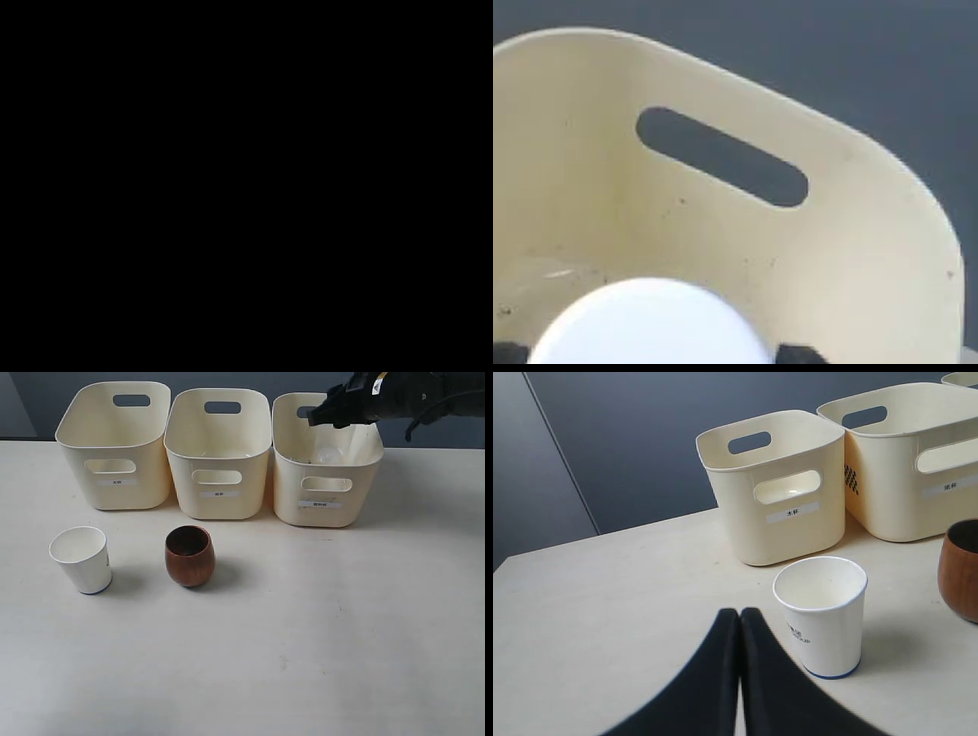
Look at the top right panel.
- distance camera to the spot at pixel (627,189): 0.317 meters
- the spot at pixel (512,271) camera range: 0.338 meters
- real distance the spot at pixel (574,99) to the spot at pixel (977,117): 0.175 meters
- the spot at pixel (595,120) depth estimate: 0.291 meters
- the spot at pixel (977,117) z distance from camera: 0.333 meters
